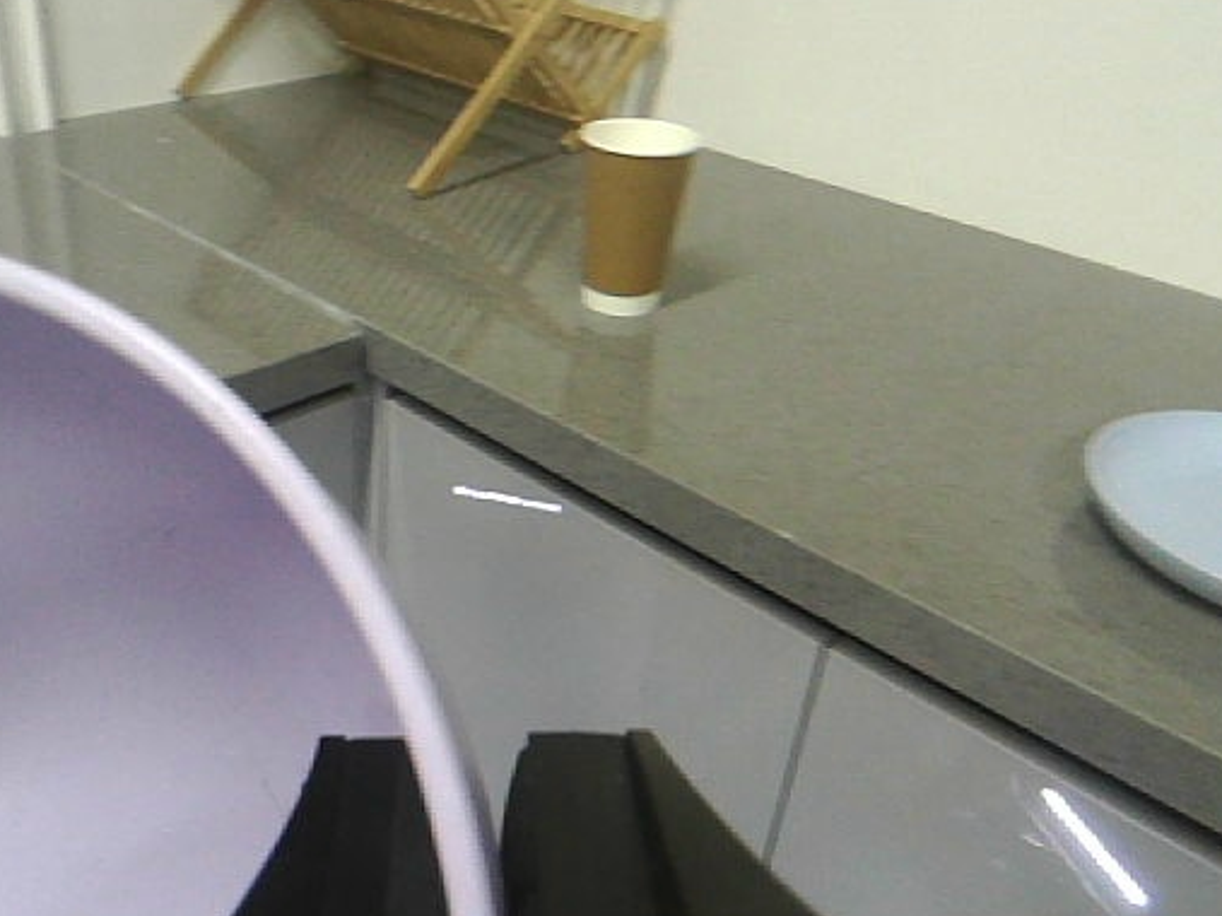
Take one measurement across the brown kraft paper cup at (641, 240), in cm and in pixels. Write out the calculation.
Real size ≈ 14.9 cm
Edges: (641, 119), (641, 312)
Size in pixels = 312 - 119 = 193 px
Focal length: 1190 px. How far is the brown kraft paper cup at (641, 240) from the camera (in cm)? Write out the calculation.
Depth = focal length * real size / size in pixels = 1190 * 14.9 / 193 = 91.9 cm
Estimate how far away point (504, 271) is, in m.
1.010
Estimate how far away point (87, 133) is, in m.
1.283
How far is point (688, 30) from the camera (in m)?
1.334
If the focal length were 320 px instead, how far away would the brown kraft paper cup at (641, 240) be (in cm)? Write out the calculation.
Depth = focal length * real size / size in pixels = 320 * 14.9 / 193 = 24.7 cm
